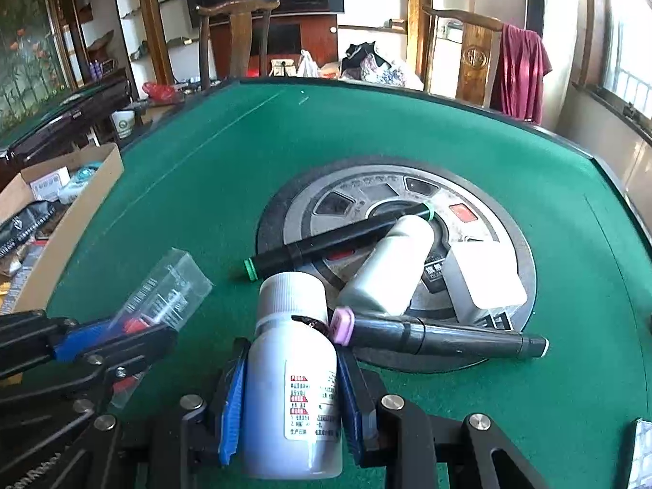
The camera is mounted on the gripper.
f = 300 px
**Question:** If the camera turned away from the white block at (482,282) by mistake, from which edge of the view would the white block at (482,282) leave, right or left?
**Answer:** right

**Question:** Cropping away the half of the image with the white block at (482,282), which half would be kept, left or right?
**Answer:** left

